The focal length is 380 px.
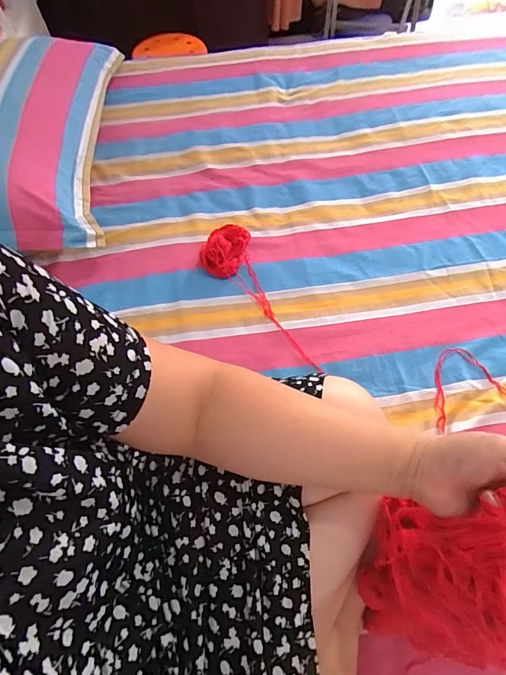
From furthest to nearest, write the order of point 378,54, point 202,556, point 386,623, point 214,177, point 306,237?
point 378,54
point 214,177
point 306,237
point 386,623
point 202,556

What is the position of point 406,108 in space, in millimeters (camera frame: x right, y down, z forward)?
(357, -531, 860)

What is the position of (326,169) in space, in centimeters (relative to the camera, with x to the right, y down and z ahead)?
(15.8, -36.0, 80.2)

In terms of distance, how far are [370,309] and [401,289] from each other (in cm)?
6.9

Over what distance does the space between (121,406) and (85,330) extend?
64mm

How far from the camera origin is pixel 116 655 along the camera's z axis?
30.5cm

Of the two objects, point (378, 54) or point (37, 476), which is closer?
point (37, 476)

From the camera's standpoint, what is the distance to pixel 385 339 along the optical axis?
23.64 inches

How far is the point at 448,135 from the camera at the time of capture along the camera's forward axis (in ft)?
2.664

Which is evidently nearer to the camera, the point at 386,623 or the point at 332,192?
the point at 386,623

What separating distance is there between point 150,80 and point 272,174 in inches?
21.12

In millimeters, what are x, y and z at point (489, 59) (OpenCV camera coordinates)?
(601, -707, 931)

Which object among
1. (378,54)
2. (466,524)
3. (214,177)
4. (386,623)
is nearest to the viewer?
(466,524)

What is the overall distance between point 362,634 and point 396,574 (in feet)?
0.559

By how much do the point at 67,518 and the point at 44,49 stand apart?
111.5 centimetres

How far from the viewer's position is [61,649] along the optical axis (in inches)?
9.94

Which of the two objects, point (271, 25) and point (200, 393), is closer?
point (200, 393)

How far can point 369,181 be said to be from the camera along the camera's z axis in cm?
77.0

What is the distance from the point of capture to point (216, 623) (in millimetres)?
353

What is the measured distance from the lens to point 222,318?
0.633 metres

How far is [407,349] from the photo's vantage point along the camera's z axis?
0.591 metres

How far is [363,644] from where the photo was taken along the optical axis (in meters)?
0.459

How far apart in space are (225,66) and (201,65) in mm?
73
